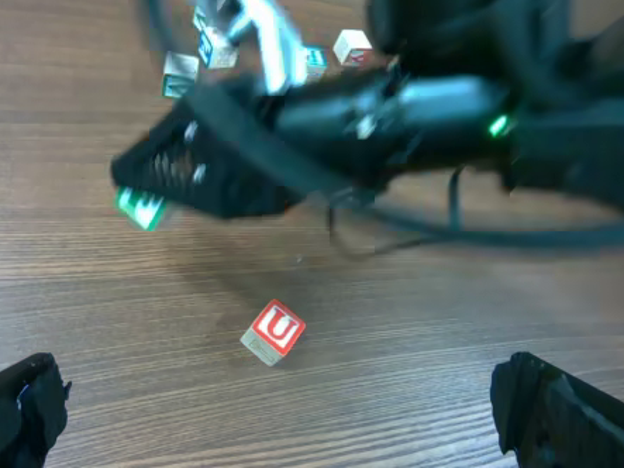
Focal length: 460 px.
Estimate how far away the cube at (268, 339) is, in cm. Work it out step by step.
Actual size ≈ 3.9 cm
Edges: (256, 354), (291, 312)
Apparent size = sqrt((291 - 256)^2 + (354 - 312)^2) = 55 px
Depth = focal length * actual size / apparent size = 460 * 3.9 / 55 = 32.6 cm
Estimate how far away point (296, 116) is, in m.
0.21
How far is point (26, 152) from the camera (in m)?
0.35
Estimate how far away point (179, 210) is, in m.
0.37
